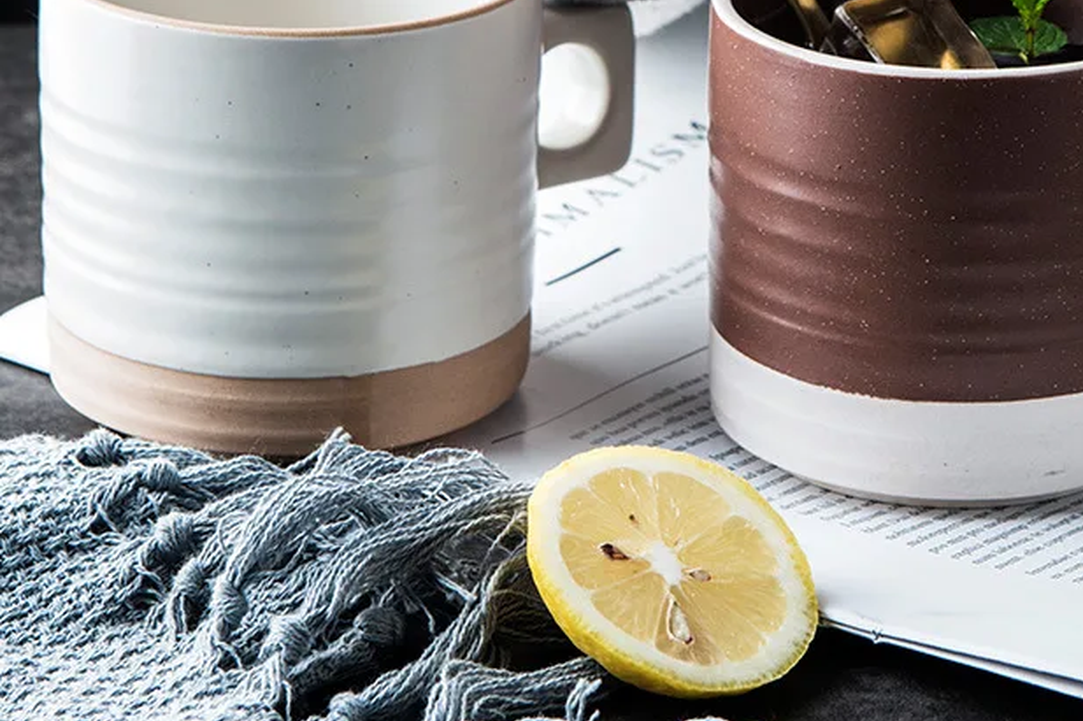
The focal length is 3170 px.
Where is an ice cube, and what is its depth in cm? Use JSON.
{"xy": [906, 28], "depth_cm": 58.0}
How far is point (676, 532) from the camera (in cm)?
53.4
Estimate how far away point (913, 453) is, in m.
0.568
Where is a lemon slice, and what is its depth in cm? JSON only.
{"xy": [671, 571], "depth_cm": 52.6}
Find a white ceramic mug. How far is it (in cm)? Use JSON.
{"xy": [302, 164], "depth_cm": 56.1}
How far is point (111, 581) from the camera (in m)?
0.536
